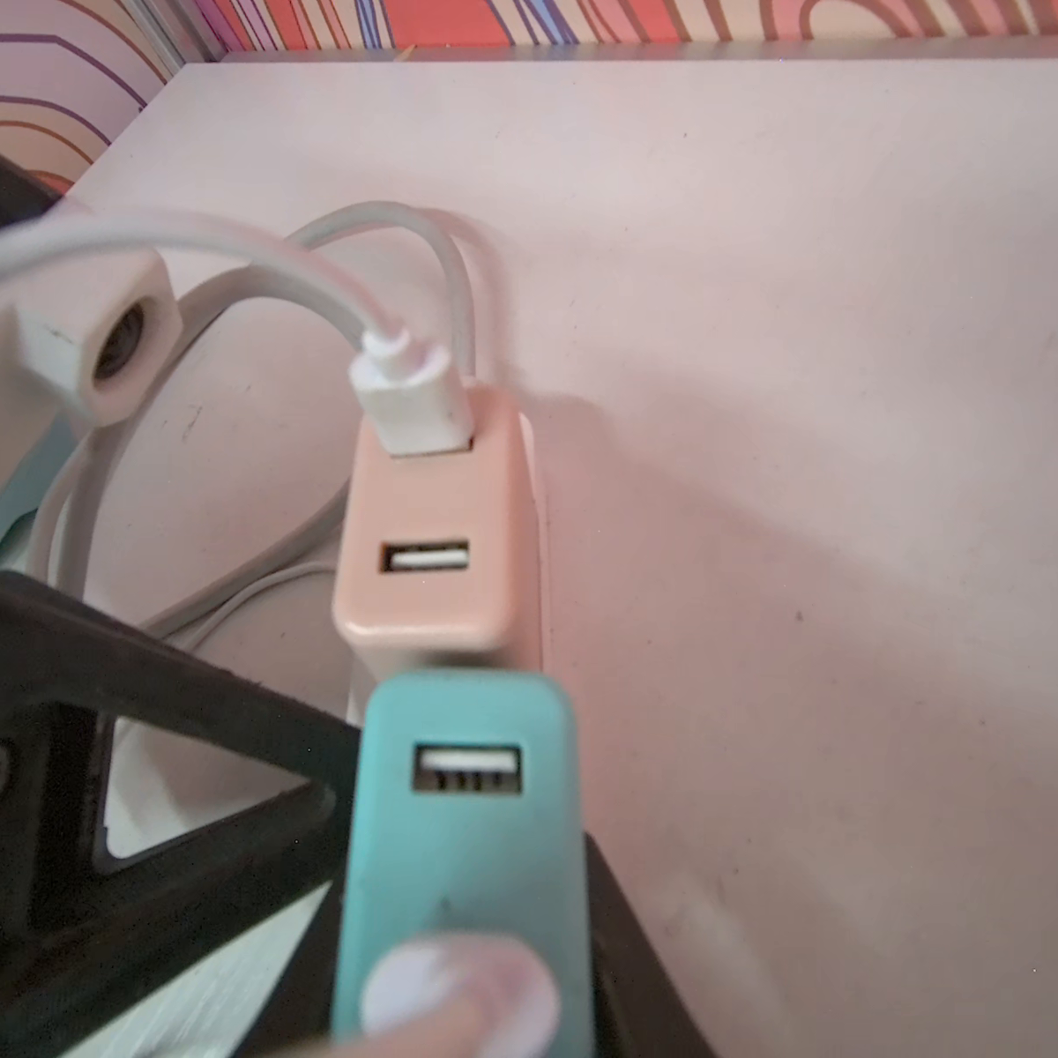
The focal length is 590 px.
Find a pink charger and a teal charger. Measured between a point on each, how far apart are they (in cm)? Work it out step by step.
Pink charger: pixel (429, 550), depth ≈ 9.6 cm
Teal charger: pixel (466, 724), depth ≈ 7.9 cm
Difference across the image ≈ 2.2 cm
Depth difference = 9.6 − 7.9 = 1.7 cm
Straight-line distance = √(difference across the image² + depth difference²) = √(2.2² + 1.7²) = 2.8 cm
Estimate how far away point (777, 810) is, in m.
0.113
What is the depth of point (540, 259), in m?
0.206
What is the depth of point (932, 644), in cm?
11.4
